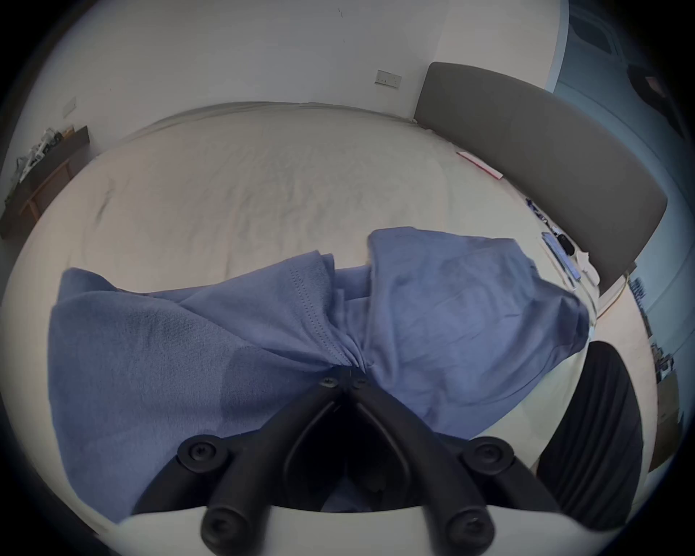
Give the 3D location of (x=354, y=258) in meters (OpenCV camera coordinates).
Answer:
(0.006, -0.018, 0.182)

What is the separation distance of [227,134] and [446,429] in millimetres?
653

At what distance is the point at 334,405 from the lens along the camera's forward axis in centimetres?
7.5

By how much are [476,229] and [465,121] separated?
99.2cm

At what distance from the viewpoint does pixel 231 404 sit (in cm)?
9.2

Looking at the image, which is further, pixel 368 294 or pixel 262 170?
pixel 262 170

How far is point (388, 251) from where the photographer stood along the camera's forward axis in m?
0.183

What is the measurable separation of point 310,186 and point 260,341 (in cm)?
21.1

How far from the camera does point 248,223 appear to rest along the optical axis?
0.186m

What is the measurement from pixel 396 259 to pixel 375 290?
0.043 m

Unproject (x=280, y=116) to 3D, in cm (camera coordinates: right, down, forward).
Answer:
(-24.0, -58.2, 56.0)

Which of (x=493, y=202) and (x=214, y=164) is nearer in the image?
(x=214, y=164)

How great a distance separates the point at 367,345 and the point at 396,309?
0.120 ft

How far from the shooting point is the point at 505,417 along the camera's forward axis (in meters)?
0.110

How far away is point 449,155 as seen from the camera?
594 mm

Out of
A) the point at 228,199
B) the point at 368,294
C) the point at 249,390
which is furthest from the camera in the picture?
the point at 228,199

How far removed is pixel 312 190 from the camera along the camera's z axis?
242mm

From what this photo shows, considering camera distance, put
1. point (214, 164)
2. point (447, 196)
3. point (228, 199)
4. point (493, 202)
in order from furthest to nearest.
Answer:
point (493, 202)
point (447, 196)
point (214, 164)
point (228, 199)

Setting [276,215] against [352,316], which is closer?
[352,316]

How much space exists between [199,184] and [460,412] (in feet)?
1.254

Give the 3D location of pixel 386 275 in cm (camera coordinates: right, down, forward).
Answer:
(3.1, -0.2, 16.0)

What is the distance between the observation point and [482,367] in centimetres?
13.2

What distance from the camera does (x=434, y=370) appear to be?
12.6 centimetres
